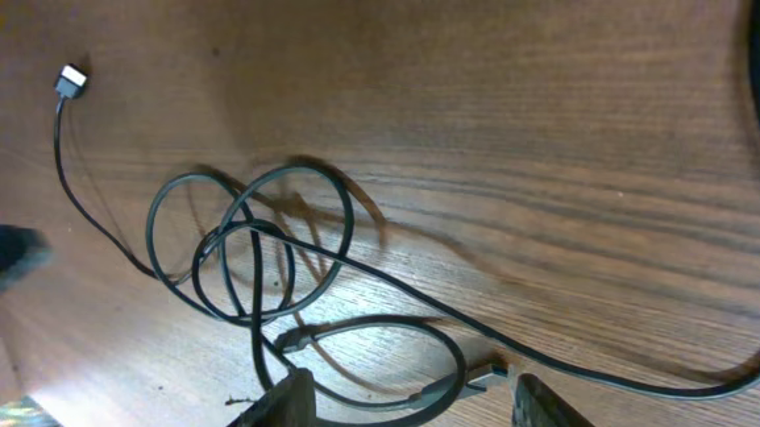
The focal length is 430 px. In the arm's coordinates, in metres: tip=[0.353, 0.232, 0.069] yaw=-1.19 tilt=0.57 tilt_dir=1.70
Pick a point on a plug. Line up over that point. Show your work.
Plug: pixel (71, 79)
Spot straight below the gripper: (530, 278)
Error right in the image: about -0.338 m
Error up in the image: about 0.078 m
Image right, in the arm's axes = (cos(yaw), sin(yaw)) = (cos(-1.19), sin(-1.19)) = (0.372, -0.928)
Image up, in the arm's axes = (-sin(yaw), cos(yaw)) = (0.928, 0.372)
Move = error right * image right + error up * image up = -0.338 * (0.372, -0.928) + 0.078 * (0.928, 0.372) = (-0.053, 0.343) m
Goal = tip + move = (0.353, 0.232) + (-0.053, 0.343) = (0.300, 0.575) m
Distance to move = sqrt((-0.053)^2 + 0.343^2) = 0.347 m
Lined up to begin with (within 0.02 m)? 0.347 >= 0.02, so no
